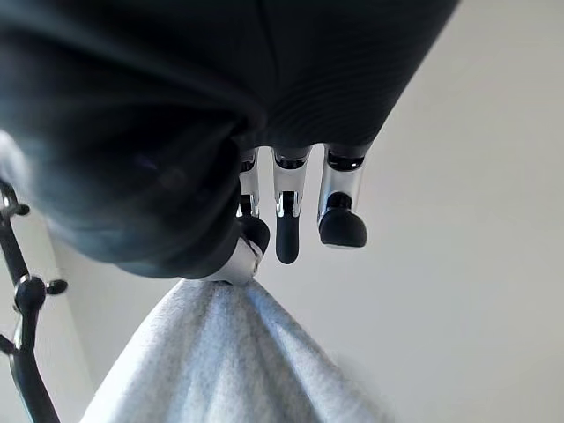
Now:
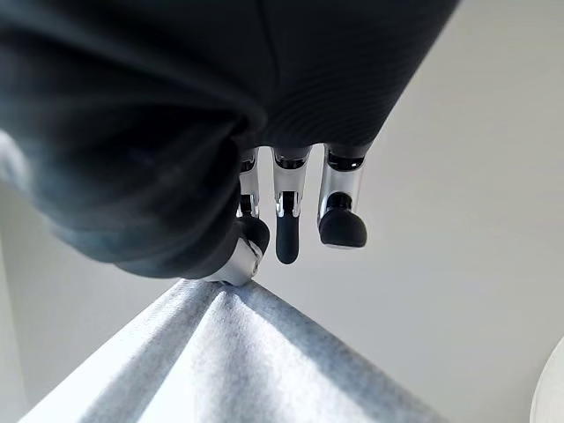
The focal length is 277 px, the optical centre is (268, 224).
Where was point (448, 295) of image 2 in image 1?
[473, 283]
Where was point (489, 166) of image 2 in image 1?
[502, 147]
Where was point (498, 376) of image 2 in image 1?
[533, 360]
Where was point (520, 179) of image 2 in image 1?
[535, 157]
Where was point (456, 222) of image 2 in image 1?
[473, 208]
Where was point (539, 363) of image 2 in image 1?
out of view
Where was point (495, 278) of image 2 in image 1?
[520, 261]
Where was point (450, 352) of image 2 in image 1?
[481, 340]
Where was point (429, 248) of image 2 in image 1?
[448, 238]
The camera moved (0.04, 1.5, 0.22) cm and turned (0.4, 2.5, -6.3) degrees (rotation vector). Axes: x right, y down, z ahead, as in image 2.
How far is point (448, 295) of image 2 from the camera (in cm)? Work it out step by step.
Same point in image 1: (473, 283)
Lens distortion: small
Without the rotation = (473, 283) rotated by (-0.4, -2.5, 6.3) degrees = (448, 304)
Disparity in y = 304 − 295 = 9 px, too small to triangulate
Depth ≈ 45.7 cm
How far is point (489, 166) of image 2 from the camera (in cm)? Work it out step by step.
Same point in image 1: (502, 147)
Lens distortion: small
Without the rotation = (502, 147) rotated by (-0.4, -2.5, 6.3) degrees = (488, 176)
Disparity in y = 176 − 166 = 10 px
Pixels from centre = 176 − 224 = -48 px
Depth = (focal length × move down − pixels from centre × move ahead) ÷ disparity = (277 × 1.5 − (-48) × 0.22) ÷ 10 = (415.5 − (-10.56)) ÷ 10 = 426.06 ÷ 10 = 42.6 cm
